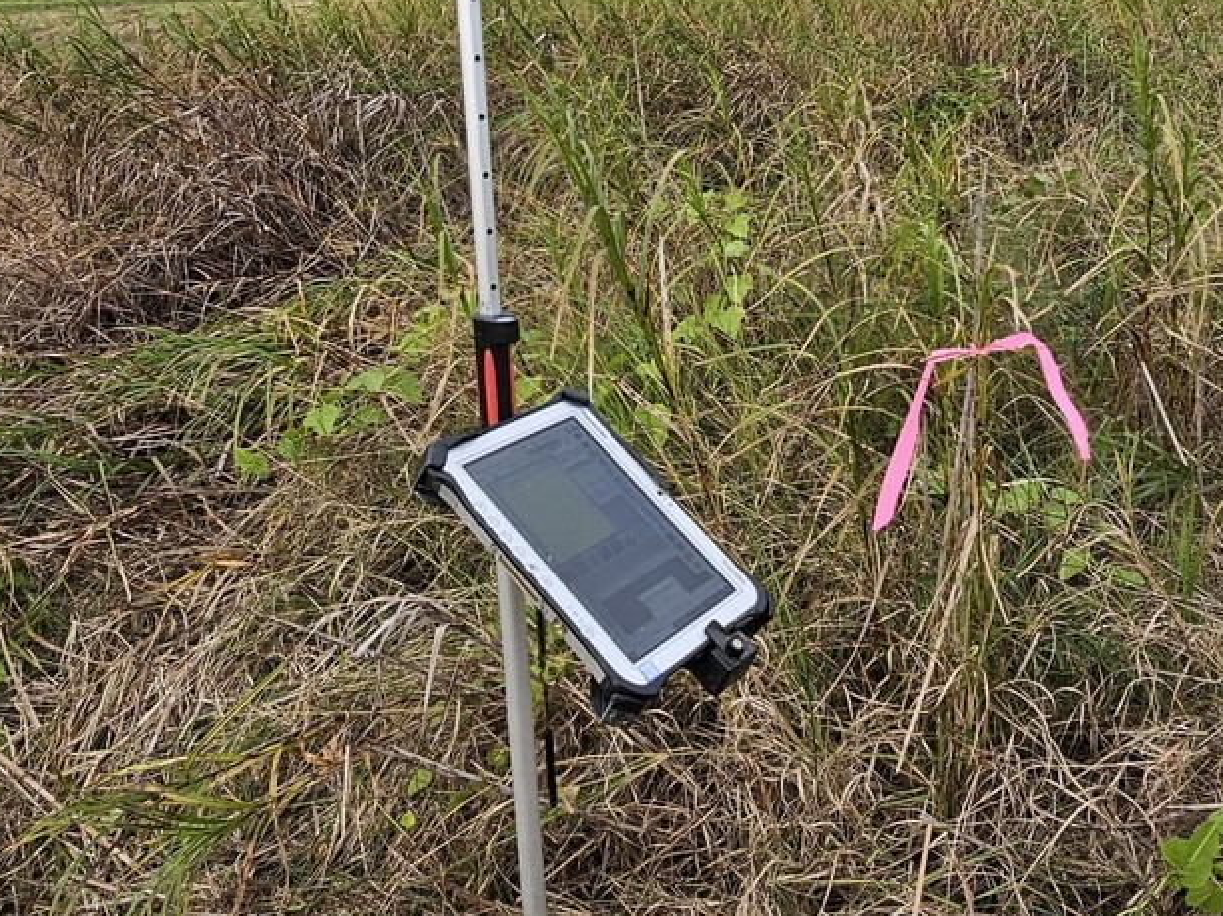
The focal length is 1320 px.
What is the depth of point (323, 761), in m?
2.04
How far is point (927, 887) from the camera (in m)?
1.89
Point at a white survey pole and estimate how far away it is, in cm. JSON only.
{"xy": [502, 572], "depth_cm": 133.1}
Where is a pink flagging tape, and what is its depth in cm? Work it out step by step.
Position in the image: (925, 389)
Opposite edges: (875, 500), (1056, 361)
Apparent span = √((1056 - 875)² + (500 - 361)²) = 228 px
Actual span ≈ 26.8 cm
Distance from the camera = focal length × actual span / apparent span = 1320 × 26.8 / 228 = 155.2 cm
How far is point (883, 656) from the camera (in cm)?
211.0
